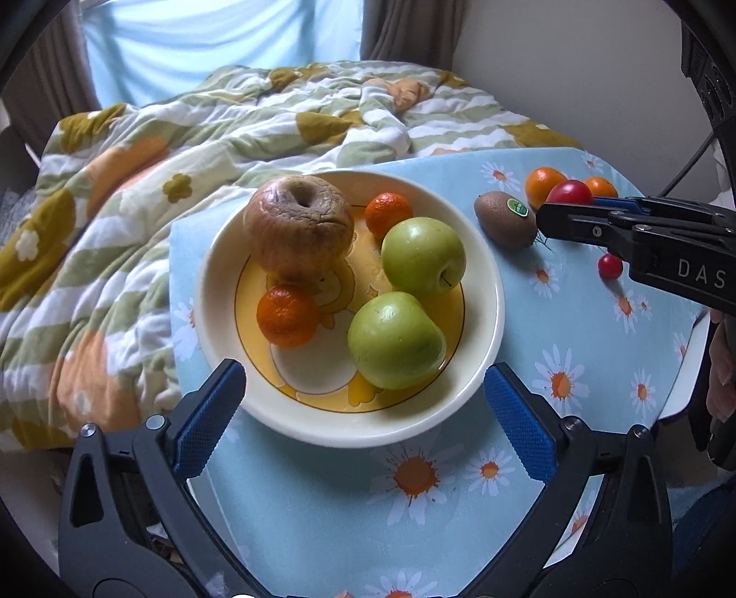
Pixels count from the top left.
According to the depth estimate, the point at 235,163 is 52 cm from the camera.
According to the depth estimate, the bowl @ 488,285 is 18 cm from the camera.
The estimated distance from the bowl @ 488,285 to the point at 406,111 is 76 cm.
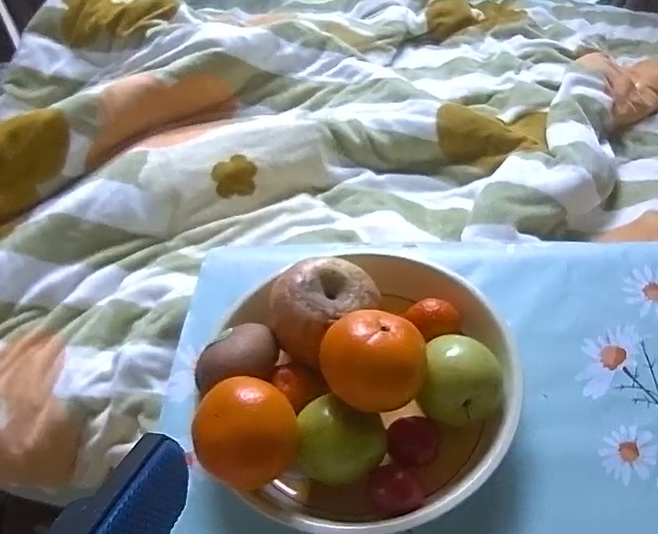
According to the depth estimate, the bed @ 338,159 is 80 cm from the camera.
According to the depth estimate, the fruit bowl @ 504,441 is 29 cm from the camera.
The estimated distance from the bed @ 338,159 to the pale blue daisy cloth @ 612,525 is 63 cm.
